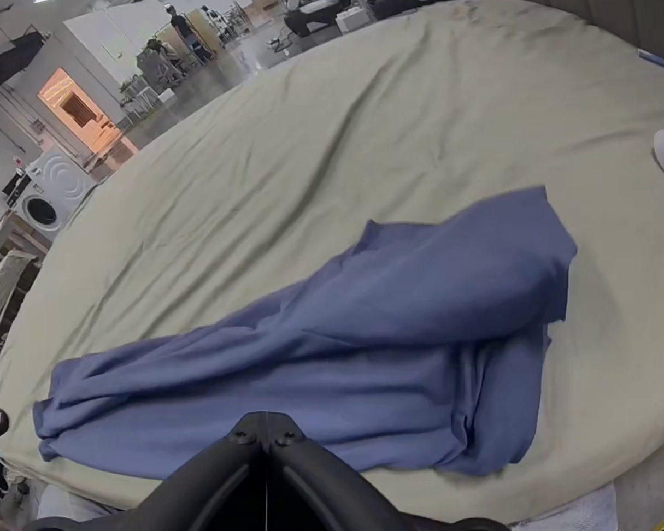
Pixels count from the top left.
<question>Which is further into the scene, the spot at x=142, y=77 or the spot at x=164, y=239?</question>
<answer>The spot at x=142, y=77</answer>
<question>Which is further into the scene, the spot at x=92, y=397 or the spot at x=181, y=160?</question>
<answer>The spot at x=181, y=160</answer>
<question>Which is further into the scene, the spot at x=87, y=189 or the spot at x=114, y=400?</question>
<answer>The spot at x=87, y=189</answer>
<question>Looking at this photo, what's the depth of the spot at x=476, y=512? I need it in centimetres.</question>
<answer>14.3 cm</answer>
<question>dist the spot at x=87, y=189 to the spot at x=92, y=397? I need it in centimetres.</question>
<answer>316.7 cm</answer>
